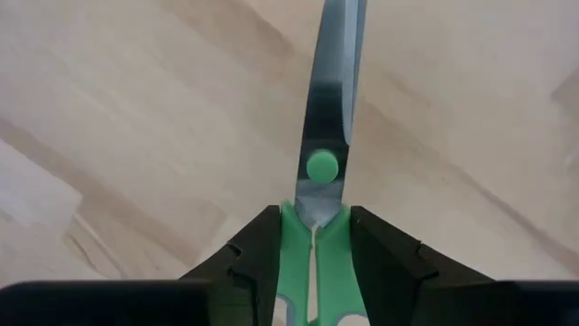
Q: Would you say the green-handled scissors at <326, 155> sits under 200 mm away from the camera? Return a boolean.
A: True
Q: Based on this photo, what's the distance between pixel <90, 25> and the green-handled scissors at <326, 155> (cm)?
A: 14.6
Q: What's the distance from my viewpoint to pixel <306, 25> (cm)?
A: 13.4
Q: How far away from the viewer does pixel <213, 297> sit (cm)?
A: 3.8
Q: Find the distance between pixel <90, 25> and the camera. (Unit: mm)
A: 152
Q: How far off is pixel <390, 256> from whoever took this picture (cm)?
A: 7.1
